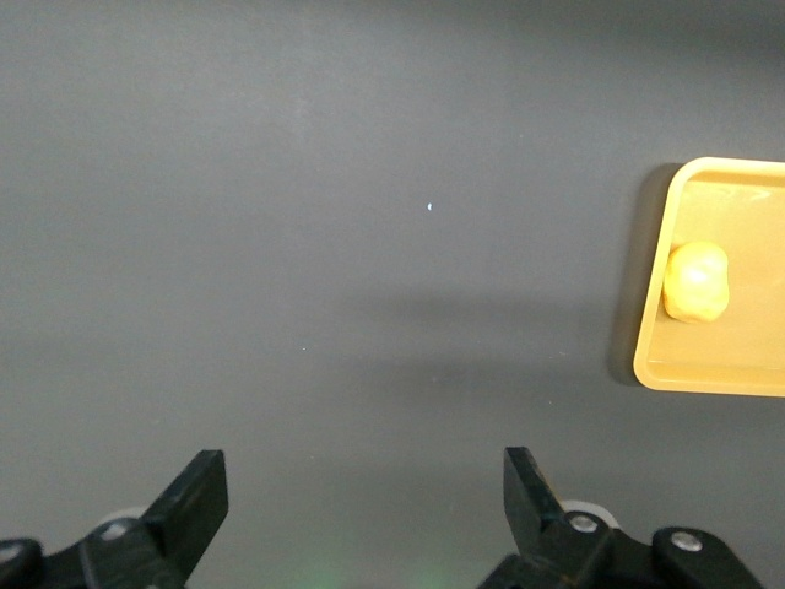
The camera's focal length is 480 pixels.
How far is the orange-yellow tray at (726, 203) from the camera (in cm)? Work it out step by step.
Real size ≈ 27.2 cm
Opposite edges: (708, 392), (721, 158)
Size in the image = √((721 − 708)² + (392 − 158)²) = 234 px
Distance from the camera = focal length × real size / size in the image = 480 × 27.2 / 234 = 55.8 cm
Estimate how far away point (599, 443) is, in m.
0.609
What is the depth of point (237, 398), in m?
0.583
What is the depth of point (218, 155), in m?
0.509
